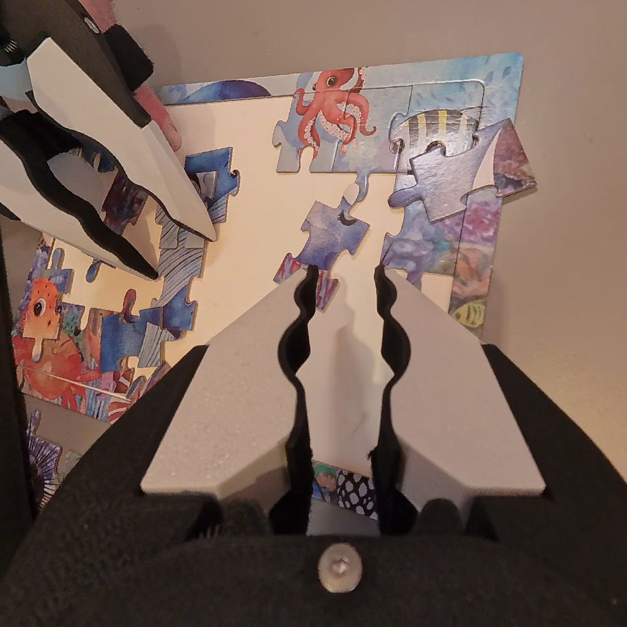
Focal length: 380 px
From this vantage point, how far off is point (206, 494) (cm)? Return JSON. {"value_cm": 6.5}
Compute the depth difference, point (230, 71) minus point (127, 121). Give it in cm. Return JSON. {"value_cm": 6.8}
Which has more distance from the camera: point (347, 112) or point (255, 78)? Return JSON. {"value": "point (255, 78)"}
what is distance between point (255, 78) and point (127, 121)
Give it in cm. Return JSON. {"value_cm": 9.4}
Which is the more faraway one, point (183, 15) or point (323, 442)? Return JSON. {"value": "point (183, 15)"}
Find the distance between point (347, 112) and point (323, 442). Give it in cm. Return JSON. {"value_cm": 16.8}
